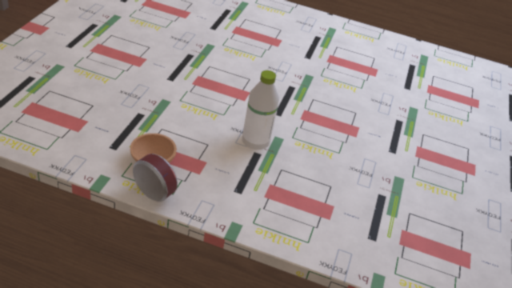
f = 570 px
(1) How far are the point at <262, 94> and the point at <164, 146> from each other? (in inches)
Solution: 8.8 inches
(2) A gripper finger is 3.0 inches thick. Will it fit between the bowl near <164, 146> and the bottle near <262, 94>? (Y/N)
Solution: Y
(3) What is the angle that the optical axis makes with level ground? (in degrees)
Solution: 41°
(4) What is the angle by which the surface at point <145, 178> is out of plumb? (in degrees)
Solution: 0°
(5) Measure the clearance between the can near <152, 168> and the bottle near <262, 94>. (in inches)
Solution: 8.4 inches
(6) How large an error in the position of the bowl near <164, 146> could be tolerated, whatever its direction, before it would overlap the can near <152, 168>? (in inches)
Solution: 0.4 inches
